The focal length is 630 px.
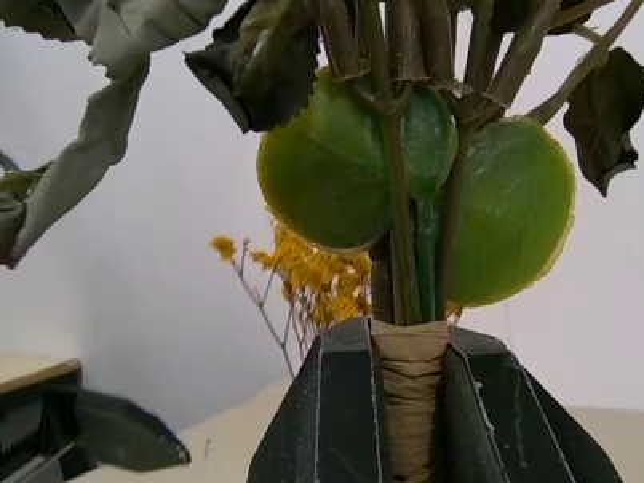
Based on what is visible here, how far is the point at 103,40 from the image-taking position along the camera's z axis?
99 millimetres

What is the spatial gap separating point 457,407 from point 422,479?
0.014 m

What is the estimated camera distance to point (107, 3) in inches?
3.91

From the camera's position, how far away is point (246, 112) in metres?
0.087

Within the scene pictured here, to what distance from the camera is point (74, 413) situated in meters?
0.229

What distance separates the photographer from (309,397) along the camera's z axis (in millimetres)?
76

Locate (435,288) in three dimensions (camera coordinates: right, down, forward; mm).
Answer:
(17, 7, 92)

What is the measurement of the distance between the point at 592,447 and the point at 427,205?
1.57 inches

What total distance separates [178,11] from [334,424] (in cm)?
6.6

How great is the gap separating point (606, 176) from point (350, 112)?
0.173 feet

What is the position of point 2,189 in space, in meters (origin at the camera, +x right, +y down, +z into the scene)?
(-0.056, -0.009, 0.114)

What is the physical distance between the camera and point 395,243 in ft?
0.299

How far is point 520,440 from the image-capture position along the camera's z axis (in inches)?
2.56

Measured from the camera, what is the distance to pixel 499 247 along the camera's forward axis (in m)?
0.092

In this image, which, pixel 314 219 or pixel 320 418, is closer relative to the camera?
pixel 320 418

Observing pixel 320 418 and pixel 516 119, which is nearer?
pixel 320 418

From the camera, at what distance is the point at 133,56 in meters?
0.100

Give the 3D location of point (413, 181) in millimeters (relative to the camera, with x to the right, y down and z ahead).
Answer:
(13, -9, 90)

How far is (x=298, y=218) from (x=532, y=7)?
4.5 cm
